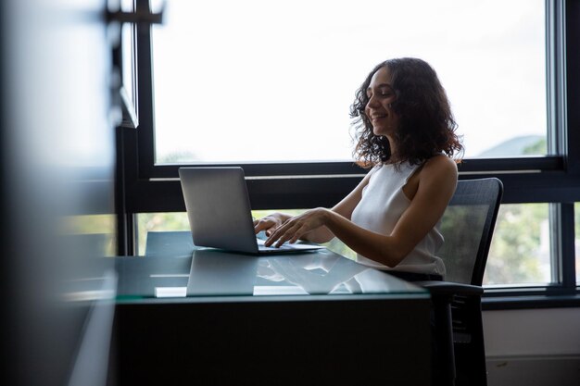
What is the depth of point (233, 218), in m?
1.627
